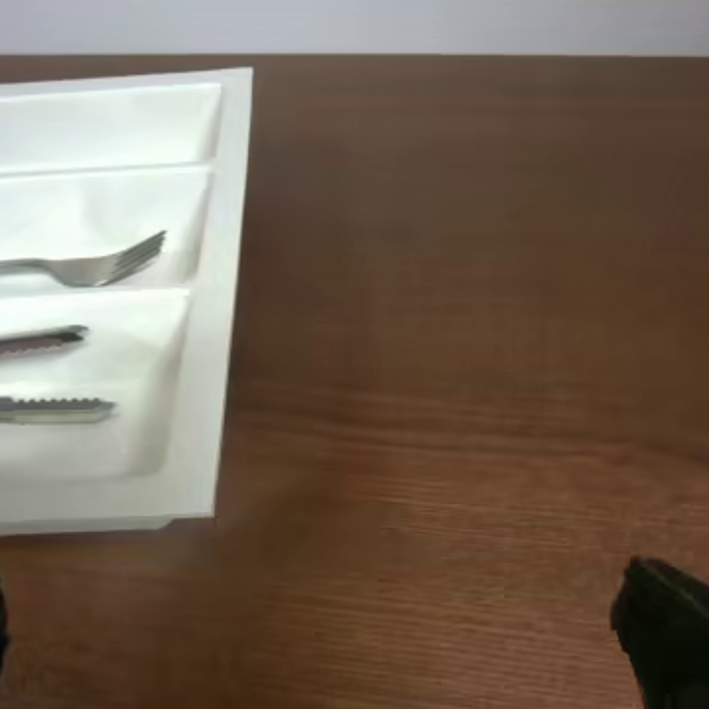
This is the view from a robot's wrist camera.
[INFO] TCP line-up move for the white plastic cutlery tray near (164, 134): left: 10.2 centimetres, then up: 2.5 centimetres
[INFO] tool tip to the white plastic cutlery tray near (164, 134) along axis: 38.5 centimetres
